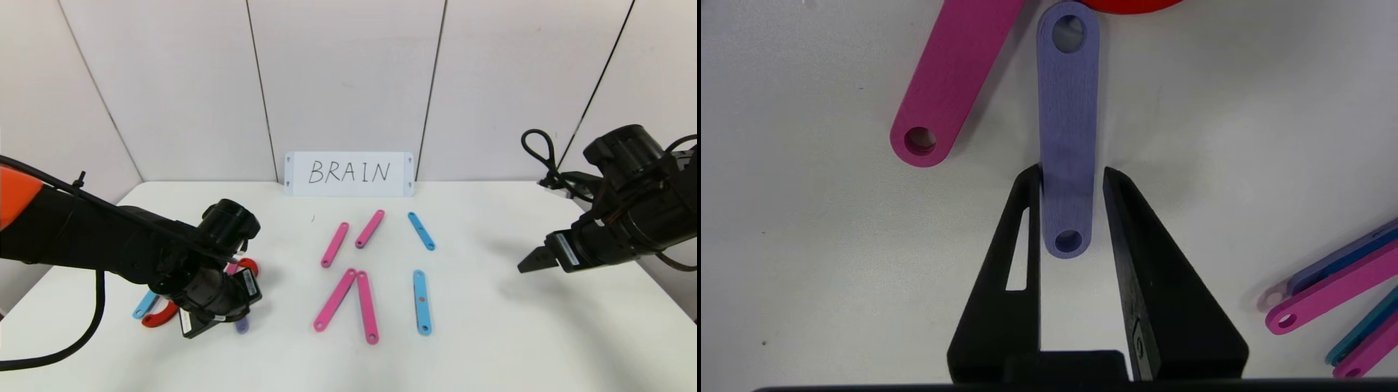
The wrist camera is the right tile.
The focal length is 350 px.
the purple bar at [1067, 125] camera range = 10.5 centimeters
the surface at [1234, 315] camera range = 16.8 centimeters
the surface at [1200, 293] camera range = 7.4 centimeters
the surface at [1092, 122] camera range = 10.6 centimeters
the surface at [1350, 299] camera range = 17.7 centimeters
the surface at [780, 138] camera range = 10.1 centimeters
